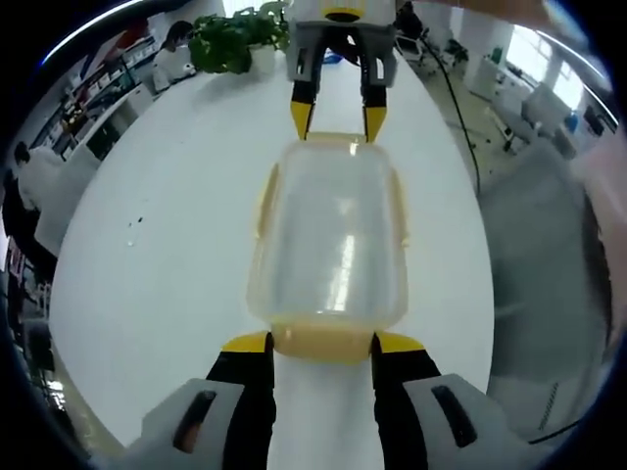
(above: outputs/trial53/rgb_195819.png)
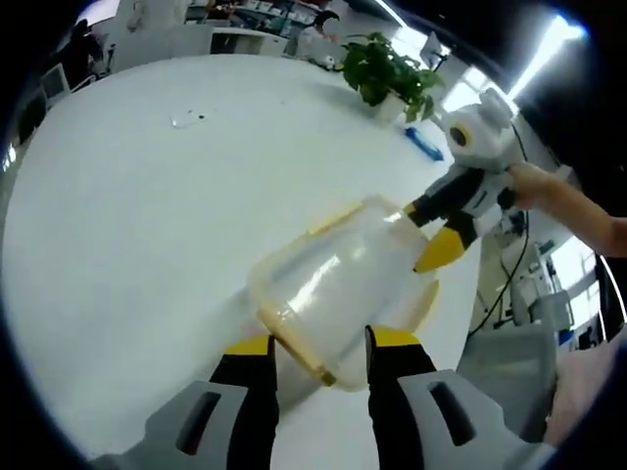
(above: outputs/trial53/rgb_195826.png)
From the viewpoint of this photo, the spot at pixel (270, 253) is 20.7 centimetres away.
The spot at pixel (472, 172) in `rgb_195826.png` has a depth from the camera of 18.1 centimetres.
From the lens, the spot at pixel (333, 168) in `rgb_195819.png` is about 23.4 centimetres away.
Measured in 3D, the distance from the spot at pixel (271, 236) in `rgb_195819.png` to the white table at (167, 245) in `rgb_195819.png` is 19.0 centimetres.
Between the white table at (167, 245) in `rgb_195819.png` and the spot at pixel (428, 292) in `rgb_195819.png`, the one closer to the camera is the spot at pixel (428, 292) in `rgb_195819.png`.
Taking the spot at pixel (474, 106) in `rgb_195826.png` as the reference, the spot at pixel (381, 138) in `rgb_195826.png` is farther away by 38.5 centimetres.
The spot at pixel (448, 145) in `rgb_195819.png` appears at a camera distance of 32.5 centimetres.
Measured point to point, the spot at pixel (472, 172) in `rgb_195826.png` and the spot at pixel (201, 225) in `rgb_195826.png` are 30.2 centimetres apart.
